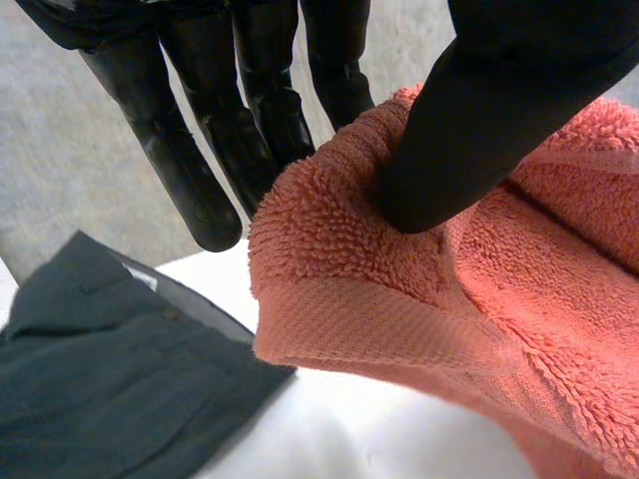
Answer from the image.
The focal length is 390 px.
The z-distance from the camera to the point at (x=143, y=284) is 456 mm.
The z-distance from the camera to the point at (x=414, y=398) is 278 mm.
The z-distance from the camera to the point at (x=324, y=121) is 693 mm.
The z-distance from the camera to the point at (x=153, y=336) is 376 mm.
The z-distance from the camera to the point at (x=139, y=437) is 269 mm.
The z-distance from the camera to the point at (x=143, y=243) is 679 mm.
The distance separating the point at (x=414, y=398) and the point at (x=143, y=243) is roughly 560 mm.
